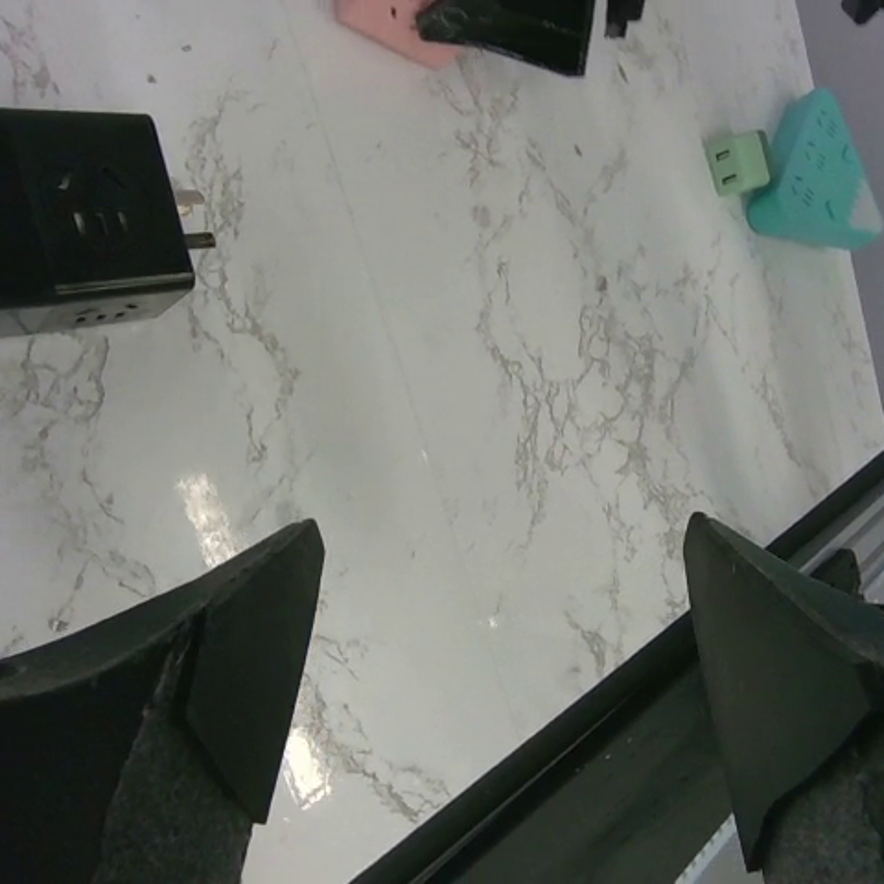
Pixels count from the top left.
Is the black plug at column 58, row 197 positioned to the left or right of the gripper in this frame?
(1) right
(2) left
2
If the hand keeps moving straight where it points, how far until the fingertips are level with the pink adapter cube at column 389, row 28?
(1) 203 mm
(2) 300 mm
2
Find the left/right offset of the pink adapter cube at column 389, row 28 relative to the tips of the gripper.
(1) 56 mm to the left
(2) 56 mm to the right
1
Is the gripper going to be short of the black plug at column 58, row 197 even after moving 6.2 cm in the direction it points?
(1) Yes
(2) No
1
